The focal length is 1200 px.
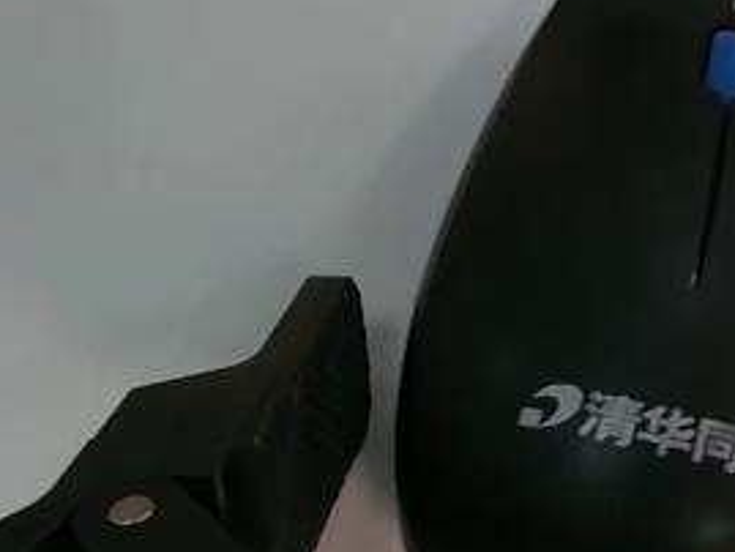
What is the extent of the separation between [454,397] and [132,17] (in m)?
0.08

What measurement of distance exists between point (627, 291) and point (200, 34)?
81 mm

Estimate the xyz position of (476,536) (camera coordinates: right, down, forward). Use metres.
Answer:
(0.011, 0.027, 0.124)

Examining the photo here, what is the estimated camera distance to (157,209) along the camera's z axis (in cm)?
16.7

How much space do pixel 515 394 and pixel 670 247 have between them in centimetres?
2.4

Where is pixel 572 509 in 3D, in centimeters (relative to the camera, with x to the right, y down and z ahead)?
(2.1, 2.4, 11.9)

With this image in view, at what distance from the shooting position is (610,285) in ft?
0.42

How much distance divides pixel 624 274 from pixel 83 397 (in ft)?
0.23

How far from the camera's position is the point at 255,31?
0.18 m

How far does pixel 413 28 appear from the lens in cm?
17.9

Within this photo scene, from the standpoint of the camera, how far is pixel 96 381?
15.8cm

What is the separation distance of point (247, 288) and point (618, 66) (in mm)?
56

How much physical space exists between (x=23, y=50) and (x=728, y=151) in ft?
0.32

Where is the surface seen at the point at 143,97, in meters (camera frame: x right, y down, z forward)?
(-0.029, -0.025, 0.175)

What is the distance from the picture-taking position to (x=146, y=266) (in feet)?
0.54

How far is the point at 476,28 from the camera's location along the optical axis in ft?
0.59

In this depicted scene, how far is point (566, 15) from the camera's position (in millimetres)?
155

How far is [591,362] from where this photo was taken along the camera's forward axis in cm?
12.4
